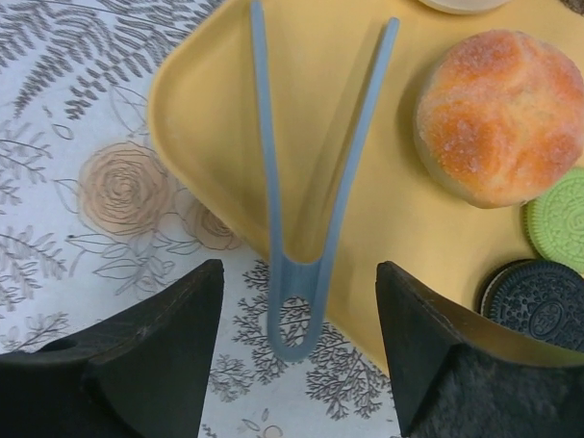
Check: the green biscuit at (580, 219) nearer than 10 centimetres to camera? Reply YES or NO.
NO
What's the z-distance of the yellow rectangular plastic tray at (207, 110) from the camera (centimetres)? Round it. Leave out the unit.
17
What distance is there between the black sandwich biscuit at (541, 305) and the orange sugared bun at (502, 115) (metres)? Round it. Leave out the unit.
0.08
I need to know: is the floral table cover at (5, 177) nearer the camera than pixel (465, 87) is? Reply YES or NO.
NO
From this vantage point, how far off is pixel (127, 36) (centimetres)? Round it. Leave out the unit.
18
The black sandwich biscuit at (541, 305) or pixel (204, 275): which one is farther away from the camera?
black sandwich biscuit at (541, 305)
